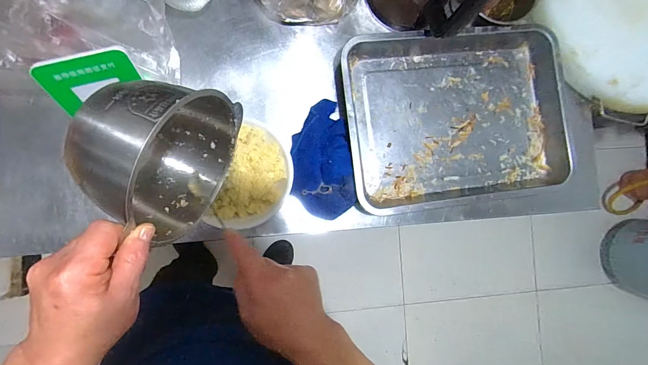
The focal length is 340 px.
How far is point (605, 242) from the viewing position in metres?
1.714

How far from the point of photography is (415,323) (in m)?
2.056

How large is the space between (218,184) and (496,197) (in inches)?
17.59

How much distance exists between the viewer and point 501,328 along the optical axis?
1.708 metres

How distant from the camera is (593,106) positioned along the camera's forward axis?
25.29 inches

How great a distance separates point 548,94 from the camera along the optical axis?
0.625 meters

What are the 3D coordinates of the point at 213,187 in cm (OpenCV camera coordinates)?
(-14.5, 0.7, 43.5)

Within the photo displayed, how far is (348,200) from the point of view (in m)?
0.537

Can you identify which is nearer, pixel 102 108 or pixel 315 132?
pixel 102 108

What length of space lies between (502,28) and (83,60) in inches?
25.45

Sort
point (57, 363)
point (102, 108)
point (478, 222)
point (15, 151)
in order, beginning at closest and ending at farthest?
point (57, 363)
point (102, 108)
point (15, 151)
point (478, 222)

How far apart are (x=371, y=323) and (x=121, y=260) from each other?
1.407 meters

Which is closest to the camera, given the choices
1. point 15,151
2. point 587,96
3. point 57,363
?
point 57,363

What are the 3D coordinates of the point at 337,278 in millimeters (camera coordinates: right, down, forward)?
(60, 443, 1558)

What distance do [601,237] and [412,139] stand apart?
5.640 ft

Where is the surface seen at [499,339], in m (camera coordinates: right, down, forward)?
(0.883, 0.791, 1.720)

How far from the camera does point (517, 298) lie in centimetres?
162.1

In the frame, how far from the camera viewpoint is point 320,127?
54.5cm

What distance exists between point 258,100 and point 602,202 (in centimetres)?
197.6

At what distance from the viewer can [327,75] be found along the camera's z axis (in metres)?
0.587

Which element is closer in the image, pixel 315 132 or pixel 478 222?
pixel 315 132

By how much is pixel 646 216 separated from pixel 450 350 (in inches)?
47.34

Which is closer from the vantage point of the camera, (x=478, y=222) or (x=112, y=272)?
(x=112, y=272)
